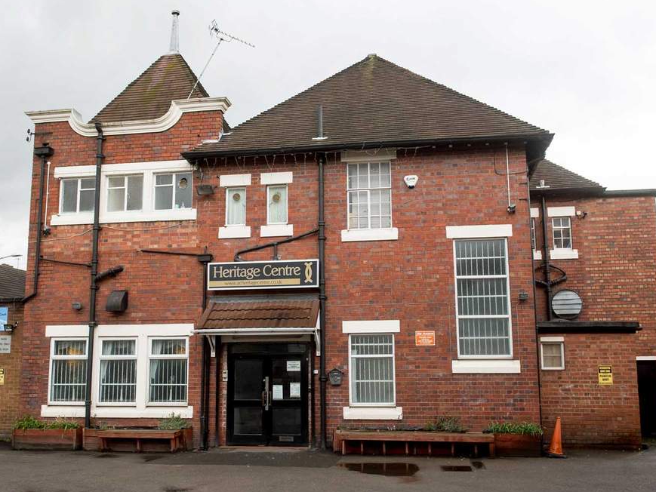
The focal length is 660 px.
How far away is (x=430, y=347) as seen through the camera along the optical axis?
46.2ft

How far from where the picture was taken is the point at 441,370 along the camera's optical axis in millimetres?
13970

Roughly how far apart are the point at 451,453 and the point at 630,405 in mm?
4222

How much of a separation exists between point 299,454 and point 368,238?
482 cm

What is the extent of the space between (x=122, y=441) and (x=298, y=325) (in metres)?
4.66

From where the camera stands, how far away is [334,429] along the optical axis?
13989 mm

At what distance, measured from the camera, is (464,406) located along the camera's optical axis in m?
13.8

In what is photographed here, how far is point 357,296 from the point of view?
47.5 feet

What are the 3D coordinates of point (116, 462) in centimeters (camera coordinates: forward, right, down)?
(1264, -408, 418)

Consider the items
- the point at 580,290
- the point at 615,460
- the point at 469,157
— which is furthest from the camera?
the point at 580,290

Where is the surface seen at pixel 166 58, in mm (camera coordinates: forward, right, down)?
(18464, -4553, -5287)

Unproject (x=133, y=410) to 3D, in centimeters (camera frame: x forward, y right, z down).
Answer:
(1481, -439, 371)

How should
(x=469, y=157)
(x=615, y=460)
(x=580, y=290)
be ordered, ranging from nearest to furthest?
(x=615, y=460) → (x=469, y=157) → (x=580, y=290)

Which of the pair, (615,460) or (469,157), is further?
(469,157)

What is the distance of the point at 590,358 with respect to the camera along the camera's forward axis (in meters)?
14.4

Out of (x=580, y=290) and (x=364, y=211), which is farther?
(x=580, y=290)

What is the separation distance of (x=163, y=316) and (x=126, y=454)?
10.2 feet

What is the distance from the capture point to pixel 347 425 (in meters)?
13.9

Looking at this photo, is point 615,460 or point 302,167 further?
point 302,167

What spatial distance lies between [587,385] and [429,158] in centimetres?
601

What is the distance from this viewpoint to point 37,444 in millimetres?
14397

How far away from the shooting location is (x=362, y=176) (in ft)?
49.6

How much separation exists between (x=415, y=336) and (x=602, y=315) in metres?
6.71
